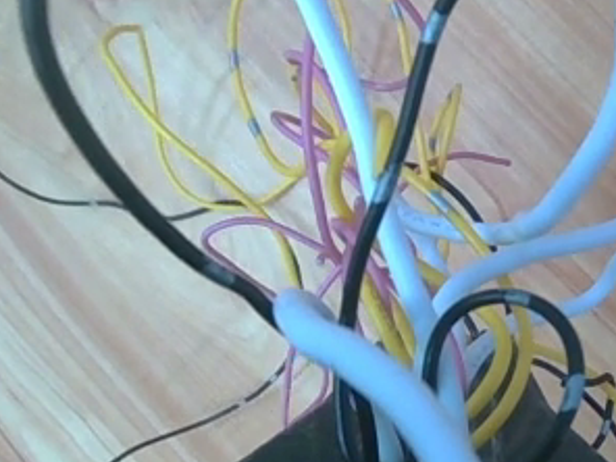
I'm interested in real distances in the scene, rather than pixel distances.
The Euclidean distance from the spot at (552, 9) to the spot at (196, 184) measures 124 mm.
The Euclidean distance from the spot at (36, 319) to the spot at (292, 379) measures 97 mm.
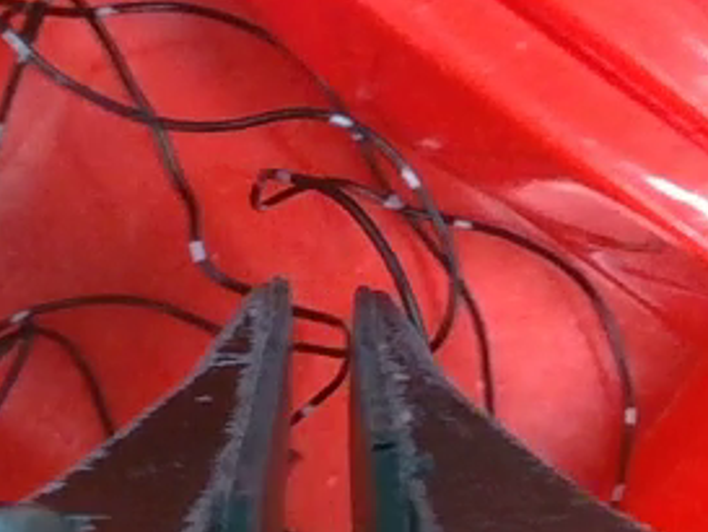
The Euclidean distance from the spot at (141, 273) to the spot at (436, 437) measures 106 mm.
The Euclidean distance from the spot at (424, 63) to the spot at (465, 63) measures 7 mm.
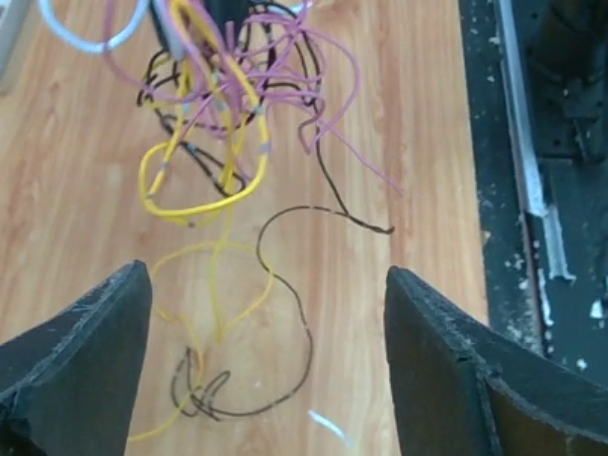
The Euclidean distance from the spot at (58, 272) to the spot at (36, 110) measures 164 mm.
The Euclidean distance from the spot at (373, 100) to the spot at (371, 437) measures 281 mm.
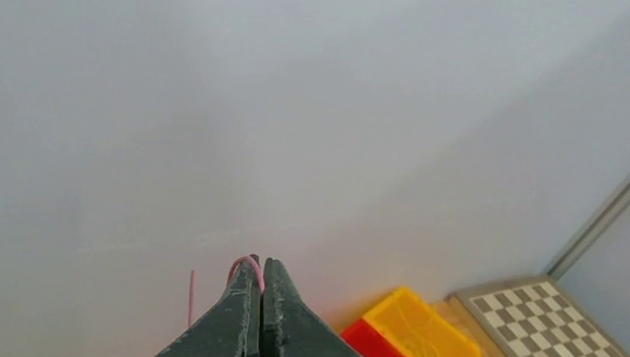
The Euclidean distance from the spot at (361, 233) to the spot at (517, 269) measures 527 mm.
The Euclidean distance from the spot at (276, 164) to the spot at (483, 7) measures 242 mm.
